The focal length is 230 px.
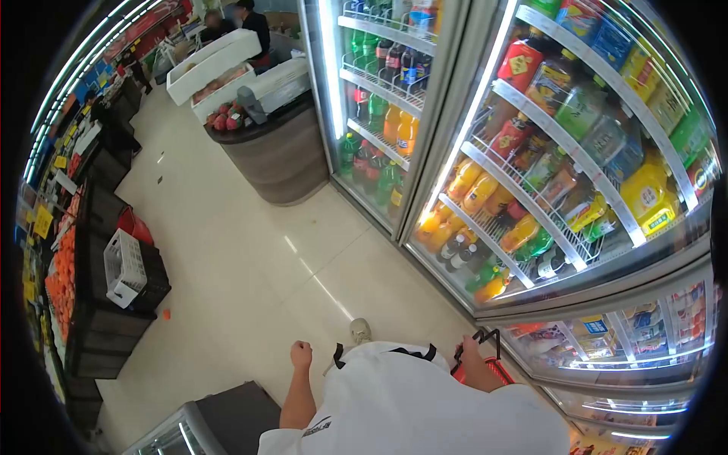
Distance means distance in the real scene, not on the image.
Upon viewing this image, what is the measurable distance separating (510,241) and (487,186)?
264mm

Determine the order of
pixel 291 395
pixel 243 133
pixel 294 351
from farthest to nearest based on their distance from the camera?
1. pixel 243 133
2. pixel 294 351
3. pixel 291 395

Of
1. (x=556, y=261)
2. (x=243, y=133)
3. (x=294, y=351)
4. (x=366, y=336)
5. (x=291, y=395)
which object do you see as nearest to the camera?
(x=291, y=395)

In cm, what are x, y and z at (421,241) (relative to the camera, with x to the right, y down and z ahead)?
(27.2, 5.3, 128.4)

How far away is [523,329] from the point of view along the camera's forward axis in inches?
41.85

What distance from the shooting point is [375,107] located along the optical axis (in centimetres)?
102.8

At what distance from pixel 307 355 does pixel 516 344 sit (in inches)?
50.05

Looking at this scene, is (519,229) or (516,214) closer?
(519,229)

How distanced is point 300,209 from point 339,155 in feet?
1.693

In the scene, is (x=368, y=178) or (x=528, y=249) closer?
(x=528, y=249)

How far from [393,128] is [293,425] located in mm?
1164

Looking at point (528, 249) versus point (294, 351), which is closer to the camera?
point (294, 351)

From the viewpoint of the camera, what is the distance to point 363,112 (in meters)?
1.147

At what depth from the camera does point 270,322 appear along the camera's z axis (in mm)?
1347

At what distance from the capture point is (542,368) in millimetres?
934

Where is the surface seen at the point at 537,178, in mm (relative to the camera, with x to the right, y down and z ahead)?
(509, -164, 572)

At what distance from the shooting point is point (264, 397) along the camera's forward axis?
1.143m

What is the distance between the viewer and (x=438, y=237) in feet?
3.914

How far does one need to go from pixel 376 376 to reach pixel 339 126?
121.8 centimetres

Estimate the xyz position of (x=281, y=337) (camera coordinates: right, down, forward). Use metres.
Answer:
(-0.621, 0.718, 1.376)

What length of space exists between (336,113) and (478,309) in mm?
1350

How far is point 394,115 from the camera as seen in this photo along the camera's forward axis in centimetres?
98.3

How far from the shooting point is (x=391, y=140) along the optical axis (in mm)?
1085
